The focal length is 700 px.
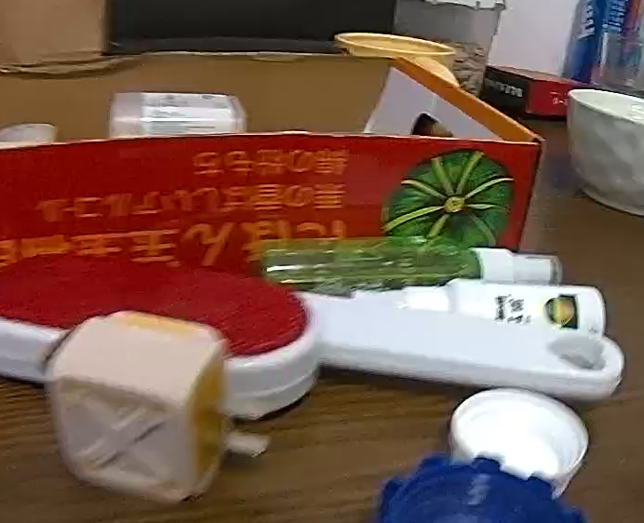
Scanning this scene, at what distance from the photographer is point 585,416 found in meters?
0.233

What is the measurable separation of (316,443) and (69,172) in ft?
0.463

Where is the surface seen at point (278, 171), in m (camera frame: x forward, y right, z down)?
(0.276, -0.018, -0.036)

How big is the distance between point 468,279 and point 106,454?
14.9 cm

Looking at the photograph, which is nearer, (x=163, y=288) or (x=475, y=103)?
(x=163, y=288)

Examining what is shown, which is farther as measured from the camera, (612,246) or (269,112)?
(269,112)

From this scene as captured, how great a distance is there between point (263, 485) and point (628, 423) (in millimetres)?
134

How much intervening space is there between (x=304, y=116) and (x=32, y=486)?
0.359 m

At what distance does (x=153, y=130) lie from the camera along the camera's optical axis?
41.4cm

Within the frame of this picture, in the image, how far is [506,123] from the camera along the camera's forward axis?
32.5 cm

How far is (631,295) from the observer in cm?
32.6

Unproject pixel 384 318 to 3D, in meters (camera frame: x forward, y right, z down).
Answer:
(0.243, 0.022, 0.020)

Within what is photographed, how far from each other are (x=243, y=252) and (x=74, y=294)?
7.8cm

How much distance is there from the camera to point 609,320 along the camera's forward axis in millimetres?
299

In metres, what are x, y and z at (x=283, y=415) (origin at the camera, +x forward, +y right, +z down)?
(0.226, -0.013, 0.050)

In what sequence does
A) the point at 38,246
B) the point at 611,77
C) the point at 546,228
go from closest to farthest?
1. the point at 38,246
2. the point at 546,228
3. the point at 611,77

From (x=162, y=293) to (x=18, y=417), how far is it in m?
0.066

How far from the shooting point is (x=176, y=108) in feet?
1.392

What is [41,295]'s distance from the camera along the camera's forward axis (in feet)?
0.773

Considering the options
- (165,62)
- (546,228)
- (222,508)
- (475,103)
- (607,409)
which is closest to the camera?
(222,508)

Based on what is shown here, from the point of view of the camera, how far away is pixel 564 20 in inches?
29.70

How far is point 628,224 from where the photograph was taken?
0.422m

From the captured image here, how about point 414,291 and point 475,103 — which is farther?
point 475,103
